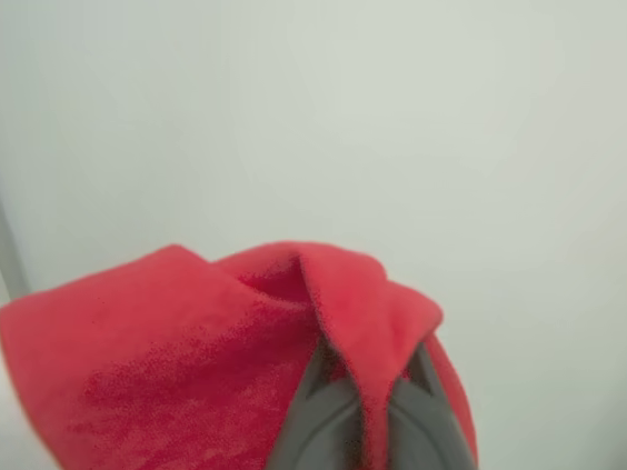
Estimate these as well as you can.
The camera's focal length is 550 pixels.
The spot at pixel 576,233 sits 0.478 metres from the camera.
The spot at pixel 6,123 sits 0.706 metres from the camera.
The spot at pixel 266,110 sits 0.564 metres from the camera.
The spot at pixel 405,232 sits 0.544 metres from the camera.
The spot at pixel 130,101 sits 0.625 metres from the camera.
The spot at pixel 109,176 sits 0.671 metres from the camera.
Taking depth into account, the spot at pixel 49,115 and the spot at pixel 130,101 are 0.122 metres apart.
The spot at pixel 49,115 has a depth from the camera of 0.675 metres.
